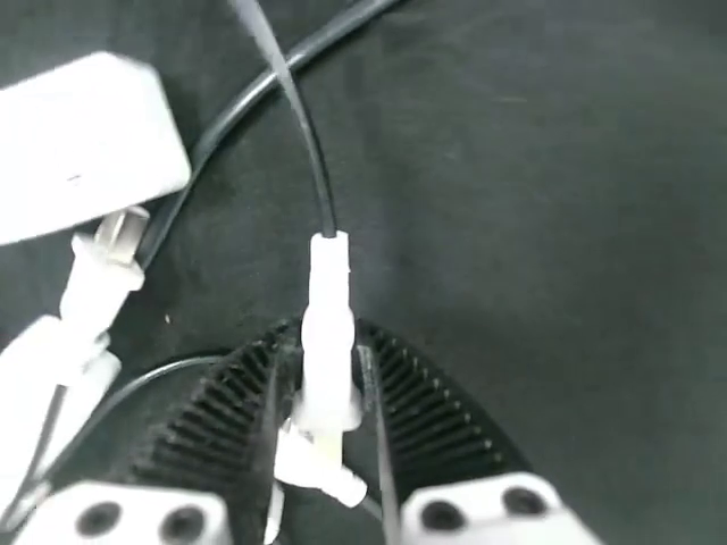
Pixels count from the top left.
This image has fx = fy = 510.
Input: how far between the white two-prong plug seen at x=326, y=296 and the surface at x=524, y=446
In centimetres, please. Roughly is fine. Digits only.
Output: 11
Input: Can you tell how far the white two-prong plug seen at x=326, y=296 is from the camera (centimetres)? Roughly is fine. Digits only.
Output: 12
Input: Which has the larger depth value, the surface at x=524, y=446 or the surface at x=466, y=112?
Output: surface at x=524, y=446
Input: Please tell me the depth of the surface at x=717, y=145 as seen from the camera. In centimetres, please. Roughly is fine. Digits only.
Output: 14
Input: What's nearer the camera in this picture, the surface at x=705, y=25 or the surface at x=236, y=487?
Output: surface at x=236, y=487
Input: Say the depth of the surface at x=558, y=198. In centimetres, please. Roughly is fine. Digits only.
Output: 14
